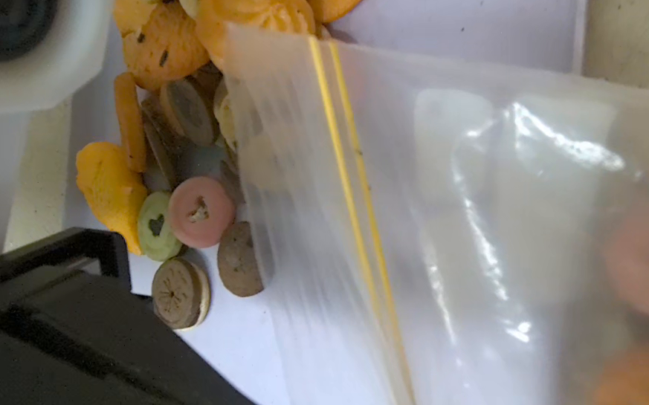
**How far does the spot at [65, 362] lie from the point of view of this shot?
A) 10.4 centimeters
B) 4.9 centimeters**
A

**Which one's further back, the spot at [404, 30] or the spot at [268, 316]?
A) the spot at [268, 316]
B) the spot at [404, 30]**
A

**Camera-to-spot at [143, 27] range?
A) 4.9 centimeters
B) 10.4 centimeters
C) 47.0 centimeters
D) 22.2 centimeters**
D

